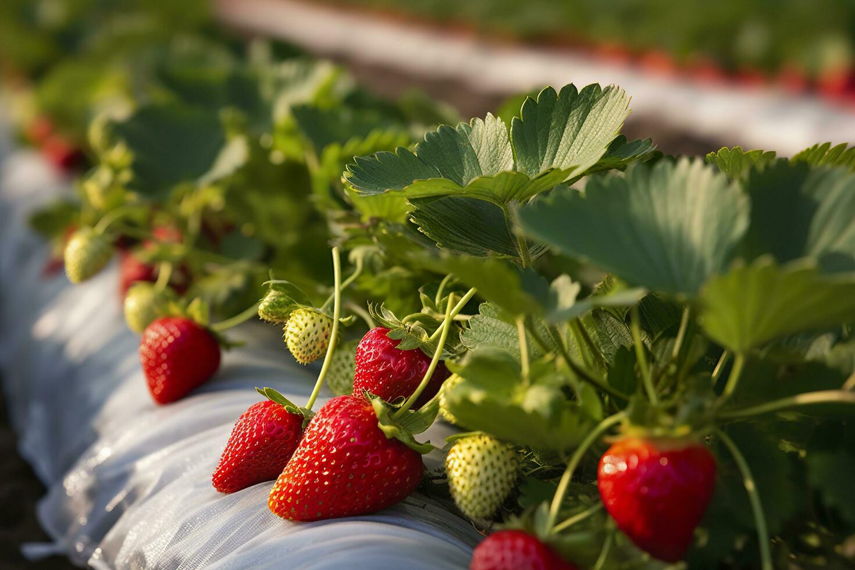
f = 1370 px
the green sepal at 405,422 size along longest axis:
1 in
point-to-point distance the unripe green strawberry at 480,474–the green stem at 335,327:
3 in
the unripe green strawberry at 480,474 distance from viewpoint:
15 in
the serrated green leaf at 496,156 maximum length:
3 in
